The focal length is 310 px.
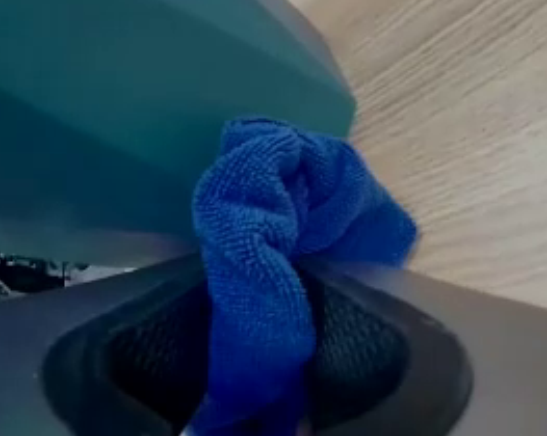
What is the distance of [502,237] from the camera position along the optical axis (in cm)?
10.3

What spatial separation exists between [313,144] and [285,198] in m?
0.02

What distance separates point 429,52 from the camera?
0.389 feet

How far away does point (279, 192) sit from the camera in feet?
0.30

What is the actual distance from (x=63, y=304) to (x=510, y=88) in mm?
159

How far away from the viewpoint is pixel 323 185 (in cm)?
10.4

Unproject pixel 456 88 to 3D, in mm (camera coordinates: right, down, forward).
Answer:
(76, -48, 112)

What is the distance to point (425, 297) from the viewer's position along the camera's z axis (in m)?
0.08

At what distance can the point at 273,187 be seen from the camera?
89mm

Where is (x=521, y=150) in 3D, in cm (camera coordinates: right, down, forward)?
(8.9, -1.8, 9.7)

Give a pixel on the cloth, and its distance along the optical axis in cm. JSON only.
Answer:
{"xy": [283, 214], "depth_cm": 9.3}

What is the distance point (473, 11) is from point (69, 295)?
0.581 ft

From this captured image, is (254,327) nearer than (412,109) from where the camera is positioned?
Yes

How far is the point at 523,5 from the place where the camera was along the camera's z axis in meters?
0.09

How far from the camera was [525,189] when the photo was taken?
0.318 ft

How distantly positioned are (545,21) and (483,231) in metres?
0.08
